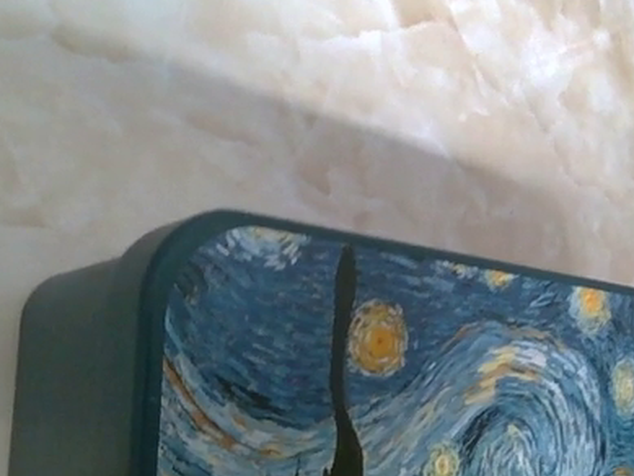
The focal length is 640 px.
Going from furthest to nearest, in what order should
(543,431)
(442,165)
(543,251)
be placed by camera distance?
(543,251) > (442,165) > (543,431)

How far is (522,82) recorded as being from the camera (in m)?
0.278

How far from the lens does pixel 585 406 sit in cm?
14.1

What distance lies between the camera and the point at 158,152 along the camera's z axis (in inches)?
6.60

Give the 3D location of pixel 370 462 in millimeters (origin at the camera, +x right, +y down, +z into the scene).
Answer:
(9, 36, 100)

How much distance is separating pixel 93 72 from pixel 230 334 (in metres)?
0.100

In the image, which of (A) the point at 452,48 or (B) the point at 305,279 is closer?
(B) the point at 305,279

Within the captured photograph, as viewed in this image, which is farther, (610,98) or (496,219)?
(610,98)

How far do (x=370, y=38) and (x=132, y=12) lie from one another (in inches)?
3.36

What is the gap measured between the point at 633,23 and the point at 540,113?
120 millimetres

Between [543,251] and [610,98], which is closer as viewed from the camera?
[543,251]

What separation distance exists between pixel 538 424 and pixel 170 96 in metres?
0.121

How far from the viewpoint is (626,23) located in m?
0.348

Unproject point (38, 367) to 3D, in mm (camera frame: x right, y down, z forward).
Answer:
(-54, 25, 122)

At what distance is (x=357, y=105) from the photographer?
215mm

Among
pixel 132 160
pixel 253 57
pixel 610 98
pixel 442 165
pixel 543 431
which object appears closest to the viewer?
pixel 543 431

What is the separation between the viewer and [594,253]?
0.979 feet

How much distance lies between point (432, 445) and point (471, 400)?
0.013 metres

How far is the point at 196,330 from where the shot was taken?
0.085 metres

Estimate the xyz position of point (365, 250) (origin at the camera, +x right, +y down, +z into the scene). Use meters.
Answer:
(0.008, 0.002, 0.105)

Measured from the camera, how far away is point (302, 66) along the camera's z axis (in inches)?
7.95

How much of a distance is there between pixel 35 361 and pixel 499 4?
0.764 ft

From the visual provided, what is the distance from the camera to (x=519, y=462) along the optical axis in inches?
4.87
